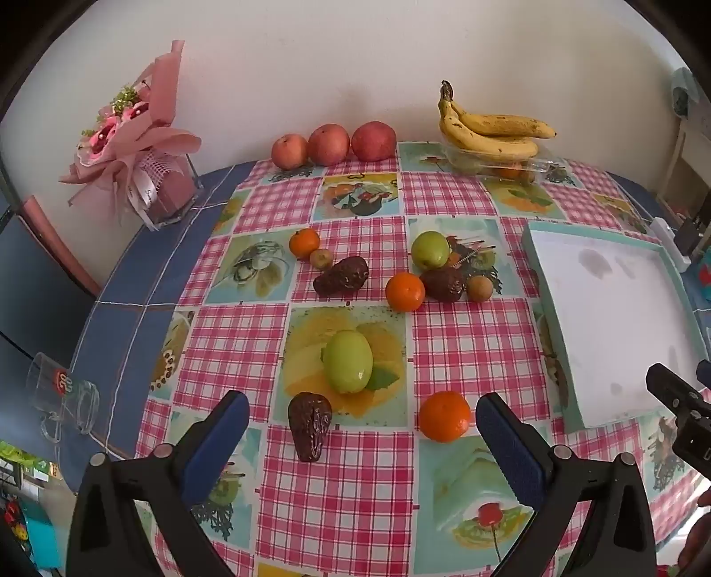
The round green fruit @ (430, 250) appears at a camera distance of 254 mm.
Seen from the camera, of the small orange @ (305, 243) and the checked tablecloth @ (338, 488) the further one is the small orange.
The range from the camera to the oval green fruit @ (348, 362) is 204 mm.
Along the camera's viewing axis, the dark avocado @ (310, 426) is 185 mm out.
